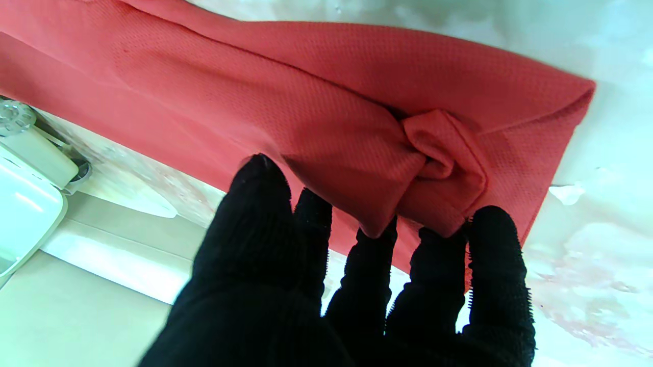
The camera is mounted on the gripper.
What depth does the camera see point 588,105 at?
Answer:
Point 588,105 sits about 9.3 cm away.
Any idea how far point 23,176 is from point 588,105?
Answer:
Somewhere around 84.6 cm.
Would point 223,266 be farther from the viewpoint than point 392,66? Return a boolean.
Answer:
false
